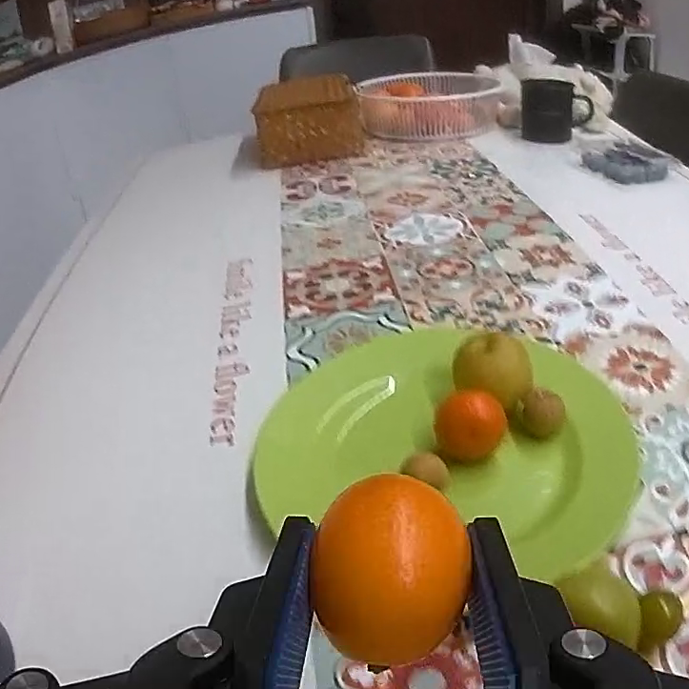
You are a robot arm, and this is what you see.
Prompt: If the image were rotated 180 degrees in its own plane, which side of the small orange @ (388, 548) would the dark mug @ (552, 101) be on, left or right?
Response: left

Prompt: In the OpenGL convention, where the camera looks down the negative z axis, which object has a z value nearer to zero, the small orange @ (388, 548) or the dark mug?
Response: the small orange

Prompt: If a depth map placed the green apple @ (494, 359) at the distance where the small orange @ (388, 548) really is, would the mapped distance for the green apple be too high or too low?
Response: too low

Prompt: If a sensor reports each object's distance from the lens in meters, which reading would be lower, the dark mug or the green apple?
Response: the green apple

Prompt: Which way would a fan aimed from the small orange @ (388, 548) at the green apple push the air, right or left as seen by the camera?
Response: right

Prompt: If the robot turns its camera a little to the right, does the dark mug move toward the middle of the view?
Response: yes

